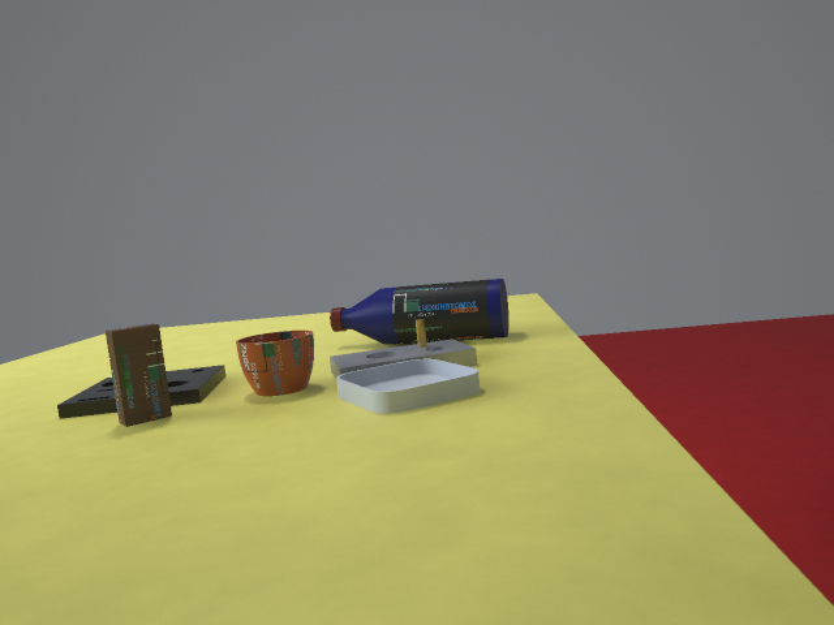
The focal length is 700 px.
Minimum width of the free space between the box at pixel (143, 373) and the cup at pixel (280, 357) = 0.07 metres
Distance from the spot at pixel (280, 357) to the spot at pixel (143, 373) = 0.11 metres
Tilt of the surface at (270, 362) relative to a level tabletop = 82°
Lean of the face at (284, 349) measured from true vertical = 3°
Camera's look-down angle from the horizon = 7°
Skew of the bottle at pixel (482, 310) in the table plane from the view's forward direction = 76°
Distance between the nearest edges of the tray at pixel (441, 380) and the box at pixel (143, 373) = 0.14 metres
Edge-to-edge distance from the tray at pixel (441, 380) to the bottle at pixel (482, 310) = 0.16 metres
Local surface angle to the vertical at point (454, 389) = 0°
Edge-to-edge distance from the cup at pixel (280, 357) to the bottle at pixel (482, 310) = 0.16 metres
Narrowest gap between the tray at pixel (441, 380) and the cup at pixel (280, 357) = 0.04 metres
